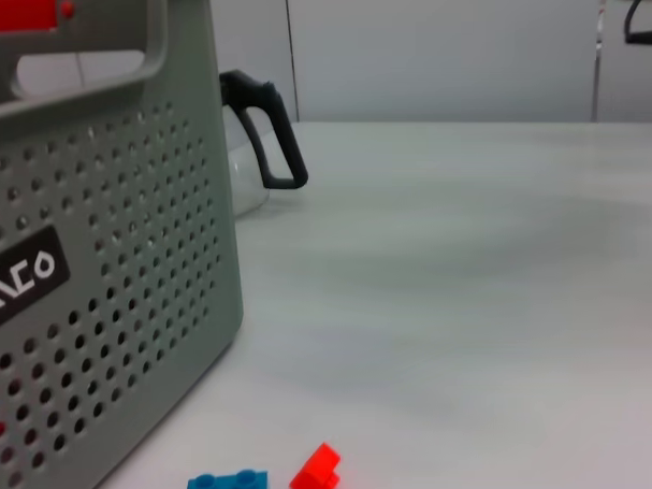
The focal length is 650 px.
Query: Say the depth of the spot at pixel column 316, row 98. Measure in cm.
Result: Somewhere near 93.8 centimetres.
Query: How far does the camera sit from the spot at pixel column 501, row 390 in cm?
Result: Roughly 31.5 centimetres.
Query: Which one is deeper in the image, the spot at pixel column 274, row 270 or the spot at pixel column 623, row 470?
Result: the spot at pixel column 274, row 270
